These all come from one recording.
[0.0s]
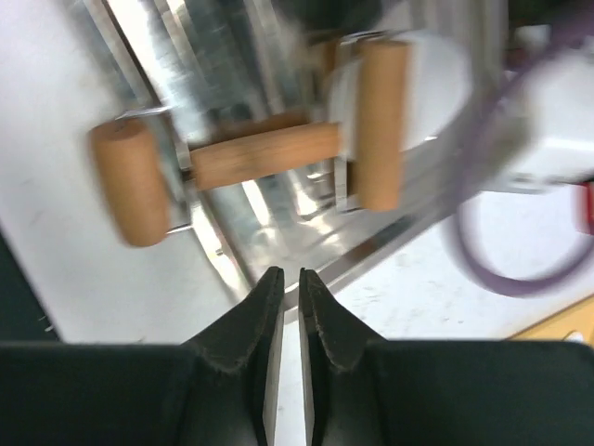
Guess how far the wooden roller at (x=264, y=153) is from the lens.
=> The wooden roller at (x=264, y=153) lies at roughly 21.9 centimetres from the camera.
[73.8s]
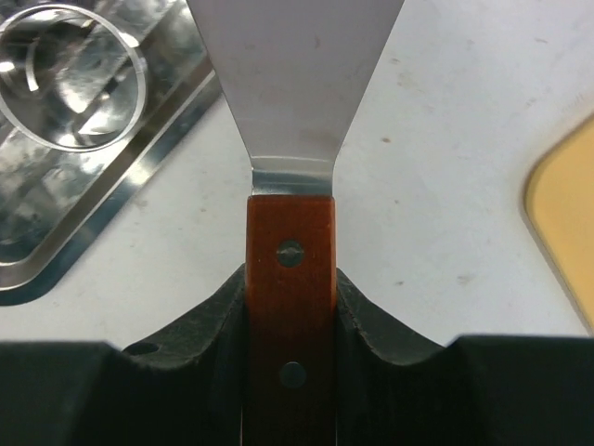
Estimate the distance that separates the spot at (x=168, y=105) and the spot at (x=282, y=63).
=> Going straight from the spot at (x=168, y=105) to the spot at (x=282, y=63) covers 12.2 centimetres.
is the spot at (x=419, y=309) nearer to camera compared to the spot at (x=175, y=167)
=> No.
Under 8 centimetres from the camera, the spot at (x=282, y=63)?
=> No.
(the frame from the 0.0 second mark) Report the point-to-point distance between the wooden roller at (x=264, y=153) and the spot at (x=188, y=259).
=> Measured in 3D, the distance from the wooden roller at (x=264, y=153) to the spot at (x=188, y=259) is 8.5 centimetres.
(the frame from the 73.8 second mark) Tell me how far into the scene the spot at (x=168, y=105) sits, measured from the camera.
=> The z-distance from the camera to the spot at (x=168, y=105) is 21.2 centimetres.
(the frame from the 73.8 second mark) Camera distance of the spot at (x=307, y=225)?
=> The spot at (x=307, y=225) has a depth from the camera of 11.0 centimetres.
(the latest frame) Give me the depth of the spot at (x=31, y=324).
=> The estimated depth of the spot at (x=31, y=324) from the camera is 24.5 centimetres.
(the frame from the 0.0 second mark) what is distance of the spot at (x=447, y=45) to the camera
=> Relative to the camera, the spot at (x=447, y=45) sits at a depth of 27.7 centimetres.
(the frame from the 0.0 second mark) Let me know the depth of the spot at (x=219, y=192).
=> Seen from the camera, the spot at (x=219, y=192) lies at a depth of 24.4 centimetres.
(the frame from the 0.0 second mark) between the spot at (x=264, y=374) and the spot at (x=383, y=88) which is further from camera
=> From the camera's viewpoint, the farther of the spot at (x=264, y=374) and the spot at (x=383, y=88) is the spot at (x=383, y=88).
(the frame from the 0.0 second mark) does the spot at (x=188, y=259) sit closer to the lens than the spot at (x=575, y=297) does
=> Yes.
